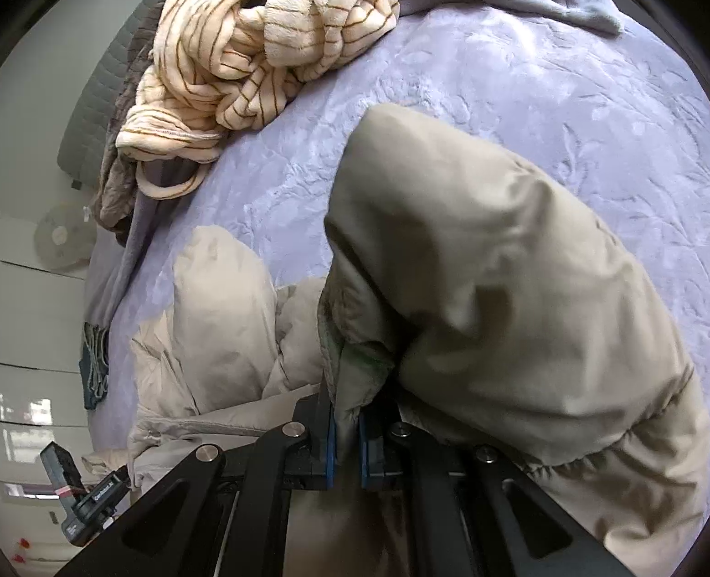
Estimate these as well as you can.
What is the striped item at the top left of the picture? A bunched-up cream striped cloth
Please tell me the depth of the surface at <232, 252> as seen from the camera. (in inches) 6.2 in
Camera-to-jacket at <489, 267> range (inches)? 2.2 in
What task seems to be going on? Handling or folding a puffy garment
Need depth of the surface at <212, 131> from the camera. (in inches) 11.8 in
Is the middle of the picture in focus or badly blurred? Mostly in focus
